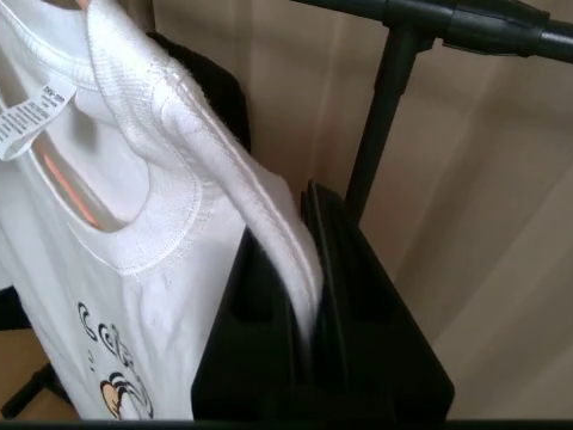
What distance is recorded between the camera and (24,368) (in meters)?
1.111

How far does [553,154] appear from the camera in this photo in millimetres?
479

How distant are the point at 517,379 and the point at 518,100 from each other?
522 mm

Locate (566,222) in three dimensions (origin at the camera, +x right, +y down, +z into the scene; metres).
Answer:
(0.362, 0.010, 0.516)

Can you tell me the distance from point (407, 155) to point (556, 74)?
19.9cm

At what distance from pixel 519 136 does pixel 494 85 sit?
0.235ft

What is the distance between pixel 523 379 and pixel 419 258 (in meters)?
0.295

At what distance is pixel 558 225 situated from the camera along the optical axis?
523 mm

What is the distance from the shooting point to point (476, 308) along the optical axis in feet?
2.235

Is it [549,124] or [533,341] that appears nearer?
[549,124]

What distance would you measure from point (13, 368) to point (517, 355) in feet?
4.259

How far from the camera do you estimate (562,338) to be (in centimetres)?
62.4

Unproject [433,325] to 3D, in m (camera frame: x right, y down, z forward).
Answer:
(0.280, 0.211, 0.751)

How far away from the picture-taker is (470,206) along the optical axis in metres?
0.574

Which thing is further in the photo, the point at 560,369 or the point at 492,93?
the point at 560,369

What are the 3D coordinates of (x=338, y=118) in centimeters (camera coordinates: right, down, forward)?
(7.9, -14.8, 60.1)

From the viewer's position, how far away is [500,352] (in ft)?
2.319

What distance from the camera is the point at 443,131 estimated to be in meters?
0.534

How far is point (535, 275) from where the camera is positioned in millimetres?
583

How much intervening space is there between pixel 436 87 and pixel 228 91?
10.77 inches
